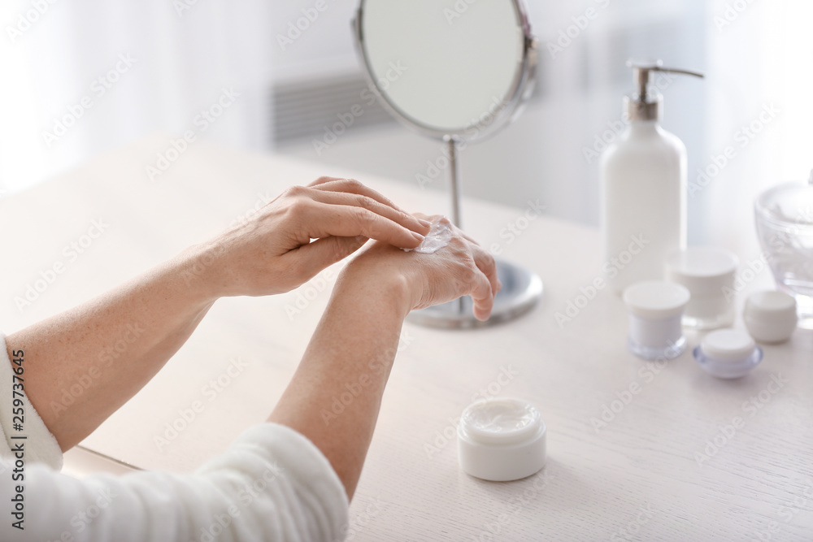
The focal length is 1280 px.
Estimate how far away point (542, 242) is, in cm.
116.6
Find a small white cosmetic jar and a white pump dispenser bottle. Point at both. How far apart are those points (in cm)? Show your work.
Small white cosmetic jar: pixel (501, 440), depth ~ 83.9 cm
White pump dispenser bottle: pixel (643, 188), depth ~ 100.1 cm
Difference across the image ~ 21.4 cm
Depth difference = 100.1 - 83.9 = 16.2 cm
Total distance = sqrt(difference across the image**2 + depth difference**2) = sqrt(21.4**2 + 16.2**2) = 26.8 cm
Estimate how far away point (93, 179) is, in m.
1.366
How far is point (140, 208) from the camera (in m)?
1.283
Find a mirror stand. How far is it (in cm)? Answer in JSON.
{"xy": [507, 274], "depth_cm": 109.6}
